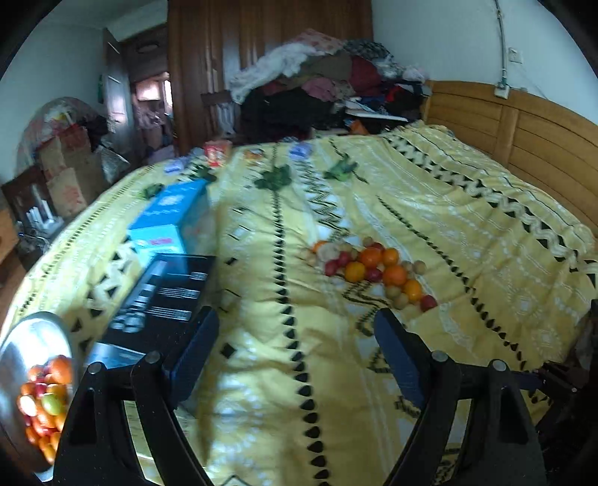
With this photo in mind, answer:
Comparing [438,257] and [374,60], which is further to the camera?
[374,60]

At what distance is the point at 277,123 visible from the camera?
1.406 m

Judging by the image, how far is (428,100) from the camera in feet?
3.610

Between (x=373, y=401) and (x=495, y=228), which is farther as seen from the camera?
(x=495, y=228)

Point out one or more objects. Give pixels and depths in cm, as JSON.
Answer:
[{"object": "yellow patterned bedspread", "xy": [467, 232], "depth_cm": 46.5}, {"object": "black box", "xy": [164, 295], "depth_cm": 21.3}]

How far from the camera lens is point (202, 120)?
5.611ft

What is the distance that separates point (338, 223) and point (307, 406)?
16.04 inches

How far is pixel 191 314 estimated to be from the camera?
7.86 inches

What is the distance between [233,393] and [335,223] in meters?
0.418

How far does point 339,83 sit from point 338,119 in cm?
26.4

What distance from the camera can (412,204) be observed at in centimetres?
59.5

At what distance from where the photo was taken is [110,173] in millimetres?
1397

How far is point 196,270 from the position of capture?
0.258 m

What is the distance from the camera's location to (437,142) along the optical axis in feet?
2.835

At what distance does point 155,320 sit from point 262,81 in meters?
1.643

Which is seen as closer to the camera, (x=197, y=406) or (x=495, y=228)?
(x=197, y=406)

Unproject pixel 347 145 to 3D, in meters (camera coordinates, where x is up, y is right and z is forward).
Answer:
(0.561, 0.266, 1.142)

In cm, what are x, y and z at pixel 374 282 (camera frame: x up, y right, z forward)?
(-5.8, 13.5, 38.9)
